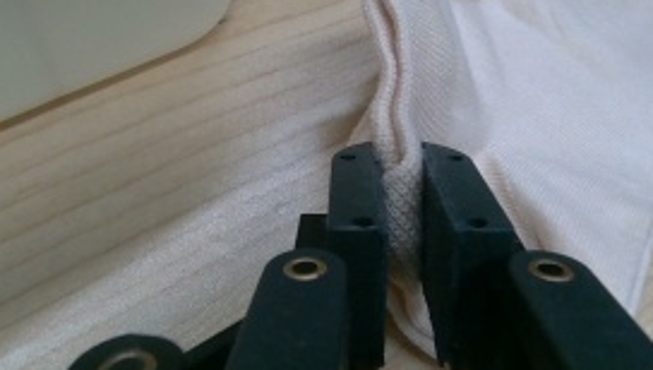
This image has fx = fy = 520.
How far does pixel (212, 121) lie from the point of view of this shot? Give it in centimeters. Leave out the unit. 12.5
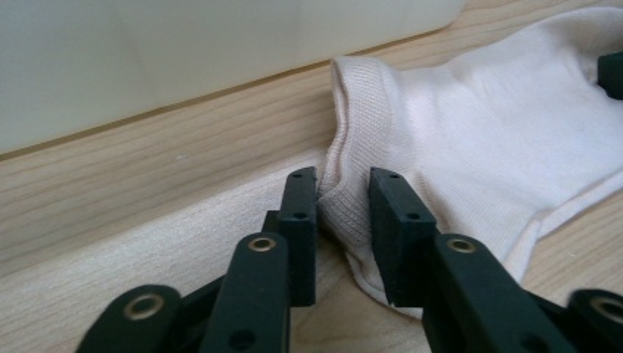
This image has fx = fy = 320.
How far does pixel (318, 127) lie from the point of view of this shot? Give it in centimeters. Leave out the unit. 13.3
